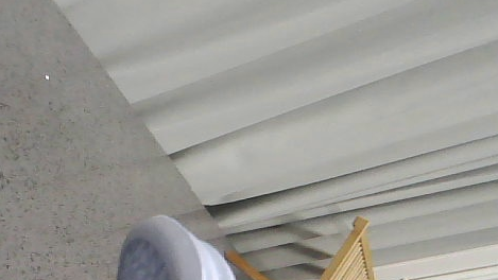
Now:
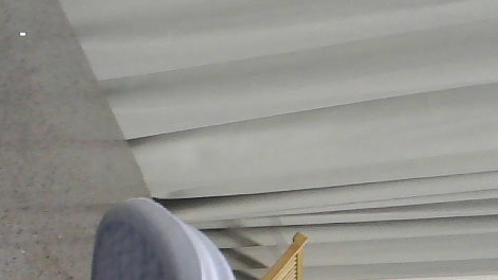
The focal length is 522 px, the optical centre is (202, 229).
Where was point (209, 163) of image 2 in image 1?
[254, 164]
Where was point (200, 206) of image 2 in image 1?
[253, 206]
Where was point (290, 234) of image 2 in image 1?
[351, 220]
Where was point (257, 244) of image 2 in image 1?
[318, 235]
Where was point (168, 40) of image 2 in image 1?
[189, 53]
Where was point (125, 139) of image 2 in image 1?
[167, 155]
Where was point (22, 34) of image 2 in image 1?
[47, 77]
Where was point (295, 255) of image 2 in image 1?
[358, 240]
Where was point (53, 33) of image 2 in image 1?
[77, 68]
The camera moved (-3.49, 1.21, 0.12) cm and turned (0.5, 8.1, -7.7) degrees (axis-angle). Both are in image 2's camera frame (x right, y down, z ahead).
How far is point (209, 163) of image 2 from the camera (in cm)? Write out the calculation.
Match in image 1: (254, 164)
Lens distortion: small
Without the rotation = (254, 164) rotated by (-0.5, -8.1, 7.7) degrees = (188, 172)
Shift in x = 188 − 209 = -21 px
Pixels from centre = 188 − 202 = -14 px
Depth = (focal length × move right − pixels from centre × move ahead) / shift = (522 × (-3.49) − (-14) × 0.12) / (-21) = (-1821.78 − (-1.68)) / (-21) = -1820.1 / (-21) = 86.7 cm
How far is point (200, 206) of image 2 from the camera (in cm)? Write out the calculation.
Match in image 1: (253, 206)
Lens distortion: small
Without the rotation = (253, 206) rotated by (-0.5, -8.1, 7.7) degrees = (182, 213)
Shift in x = 182 − 200 = -18 px
Pixels from centre = 182 − 202 = -20 px
Depth = (focal length × move right − pixels from centre × move ahead) / shift = (522 × (-3.49) − (-20) × 0.12) / (-18) = (-1821.78 − (-2.4)) / (-18) = -1819.38 / (-18) = 101.1 cm
